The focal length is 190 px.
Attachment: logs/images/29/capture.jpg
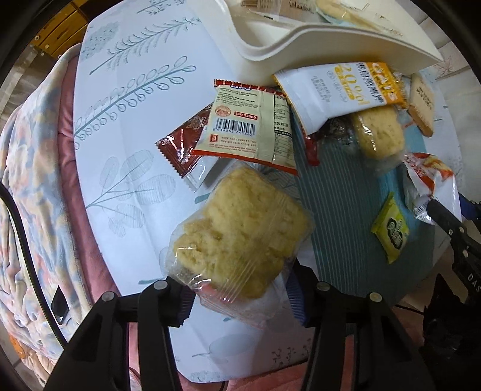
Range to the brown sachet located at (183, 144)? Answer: about 13cm
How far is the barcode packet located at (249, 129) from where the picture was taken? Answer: about 12cm
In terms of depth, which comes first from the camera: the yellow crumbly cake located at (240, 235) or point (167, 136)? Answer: the yellow crumbly cake located at (240, 235)
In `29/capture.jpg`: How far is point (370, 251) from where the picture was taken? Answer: about 16cm
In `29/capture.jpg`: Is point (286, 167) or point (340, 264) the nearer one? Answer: point (286, 167)
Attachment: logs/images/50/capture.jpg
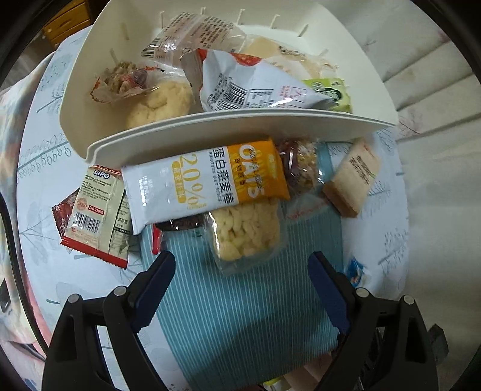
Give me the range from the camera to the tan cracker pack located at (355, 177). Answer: about 20cm
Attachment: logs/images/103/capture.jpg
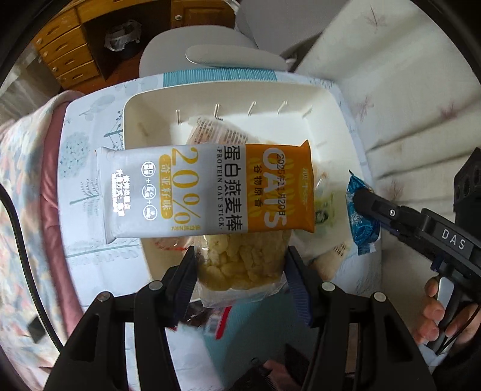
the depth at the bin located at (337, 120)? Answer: about 26cm
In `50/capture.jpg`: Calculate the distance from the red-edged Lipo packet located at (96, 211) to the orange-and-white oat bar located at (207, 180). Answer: about 10cm
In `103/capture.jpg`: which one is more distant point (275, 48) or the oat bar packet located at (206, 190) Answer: point (275, 48)
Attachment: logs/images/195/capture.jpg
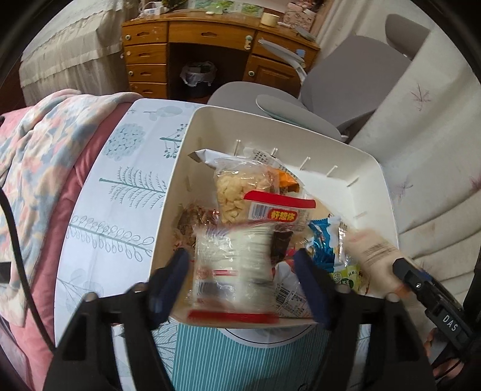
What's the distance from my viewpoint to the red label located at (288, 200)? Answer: about 18cm
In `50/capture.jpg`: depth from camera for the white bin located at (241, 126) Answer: about 12cm
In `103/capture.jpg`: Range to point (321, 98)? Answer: about 26cm
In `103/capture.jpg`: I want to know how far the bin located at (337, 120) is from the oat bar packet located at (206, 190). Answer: about 29cm
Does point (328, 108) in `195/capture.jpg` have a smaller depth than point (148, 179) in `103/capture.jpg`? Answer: no
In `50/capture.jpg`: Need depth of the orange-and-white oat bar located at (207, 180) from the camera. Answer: about 13cm
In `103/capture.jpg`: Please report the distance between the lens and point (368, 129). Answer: about 34cm
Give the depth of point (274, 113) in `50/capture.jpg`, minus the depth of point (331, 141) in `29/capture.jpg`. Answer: -5cm
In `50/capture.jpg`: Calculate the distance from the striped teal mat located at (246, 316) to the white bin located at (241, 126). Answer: about 18cm
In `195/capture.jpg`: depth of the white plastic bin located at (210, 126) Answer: about 25cm
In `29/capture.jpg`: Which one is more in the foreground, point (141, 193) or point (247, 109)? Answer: point (247, 109)
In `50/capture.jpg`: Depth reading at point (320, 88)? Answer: about 15cm
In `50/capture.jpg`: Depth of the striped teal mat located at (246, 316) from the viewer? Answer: about 18cm
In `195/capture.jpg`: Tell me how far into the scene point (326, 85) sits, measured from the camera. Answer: about 54cm
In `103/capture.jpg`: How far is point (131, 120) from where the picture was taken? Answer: about 18cm
